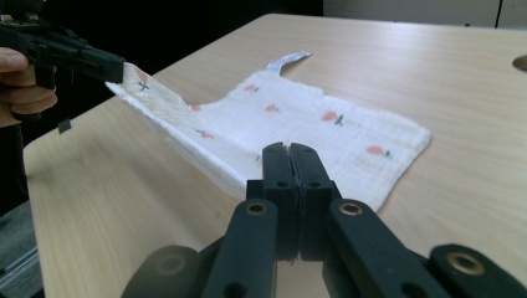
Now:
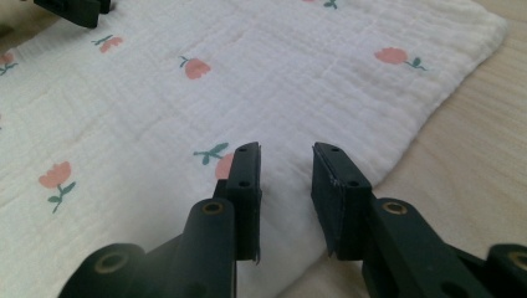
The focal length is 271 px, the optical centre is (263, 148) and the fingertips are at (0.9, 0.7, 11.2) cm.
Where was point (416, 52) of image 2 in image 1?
[387, 148]
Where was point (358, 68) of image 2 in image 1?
[358, 157]
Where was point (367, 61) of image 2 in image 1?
[362, 153]
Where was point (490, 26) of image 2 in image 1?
[422, 134]
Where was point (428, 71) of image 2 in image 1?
[394, 158]
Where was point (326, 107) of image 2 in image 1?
[343, 178]
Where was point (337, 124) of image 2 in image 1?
[351, 187]
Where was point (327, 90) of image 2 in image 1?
[343, 169]
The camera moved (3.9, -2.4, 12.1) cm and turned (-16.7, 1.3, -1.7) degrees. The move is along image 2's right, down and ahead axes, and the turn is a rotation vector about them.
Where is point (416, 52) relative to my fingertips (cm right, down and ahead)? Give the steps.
Match in image 1: (387, 148)
Lens distortion: small
Corrected for the turn = (387, 148) rotated by (16.7, -1.3, 1.7) degrees = (386, 71)
Disparity in x = 386 − 416 = -30 px
Pixels from centre = 386 − 263 = 123 px
Depth = (focal length × move right − pixels from centre × move ahead) / disparity = (271 × 3.9 − 123 × 12.1) / (-30) = (1056.9 − 1488.3) / (-30) = -431.4 / (-30) = 14.4 cm
Right of the camera = (x − centre x) × depth / focal length = (416 − 263) × 14.4 / 271 = 8.1 cm
Down from the camera = (y − centre y) × depth / focal length = (52 − 148) × 14.4 / 271 = -5.1 cm
Offset = (right, down, depth) − fingertips = (8.1, -5.1, 14.4) − (0.9, 0.7, 11.2) = (7.2, -5.8, 3.2) cm
Between the fingers? no
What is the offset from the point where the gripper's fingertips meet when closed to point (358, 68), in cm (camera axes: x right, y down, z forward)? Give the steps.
Match in image 1: (358, 157)
Lens distortion: small, but the parallax is too slight for a reliable depth
Depth ≈ 14.3 cm
Right of the camera = (x − centre x) × depth / focal length = (358 − 263) × 14.3 / 271 = 5.0 cm
Down from the camera = (y − centre y) × depth / focal length = (68 − 148) × 14.3 / 271 = -4.2 cm
Offset = (right, down, depth) − fingertips = (5.0, -4.2, 14.3) − (0.9, 0.7, 11.2) = (4.1, -4.9, 3.1) cm
Between the fingers? no
